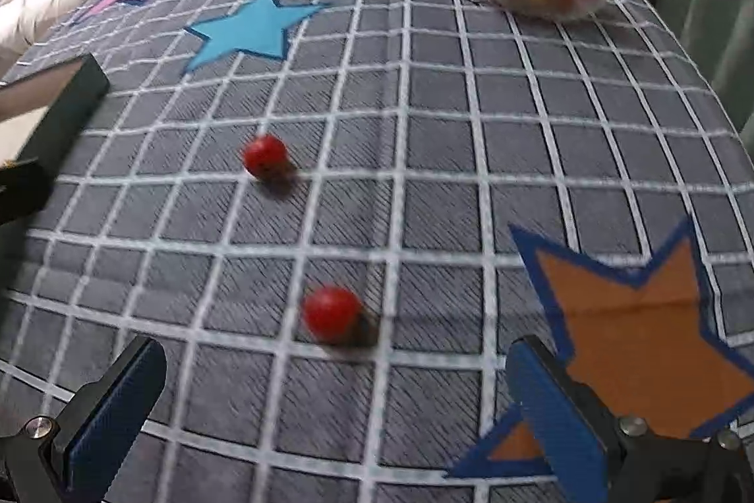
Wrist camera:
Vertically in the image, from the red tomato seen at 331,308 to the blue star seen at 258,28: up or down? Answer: up
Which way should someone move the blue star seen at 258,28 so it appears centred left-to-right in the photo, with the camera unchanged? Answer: right
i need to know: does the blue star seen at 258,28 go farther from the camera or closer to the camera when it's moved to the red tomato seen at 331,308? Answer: closer
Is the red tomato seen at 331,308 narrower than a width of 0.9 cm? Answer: no
